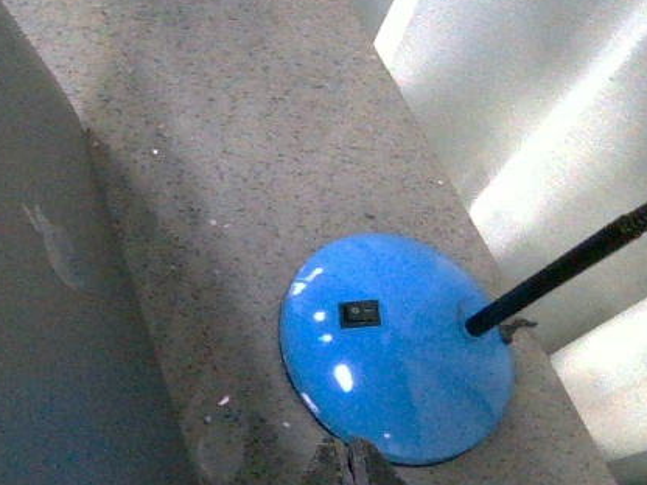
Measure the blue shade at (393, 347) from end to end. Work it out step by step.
Physical span: about 13.6 cm
Opposite edges: (308, 262), (484, 438)
Span in pixels = sqrt((484 - 308)^2 + (438 - 262)^2) = 249 px
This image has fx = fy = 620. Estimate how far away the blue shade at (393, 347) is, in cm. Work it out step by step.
Depth = focal length * physical span / span in pixels = 620 * 13.6 / 249 = 33.9 cm
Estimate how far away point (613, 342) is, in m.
0.344
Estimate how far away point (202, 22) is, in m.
0.435
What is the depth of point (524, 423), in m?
0.359
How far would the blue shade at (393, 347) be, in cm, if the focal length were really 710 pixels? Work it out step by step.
Depth = focal length * physical span / span in pixels = 710 * 13.6 / 249 = 38.8 cm
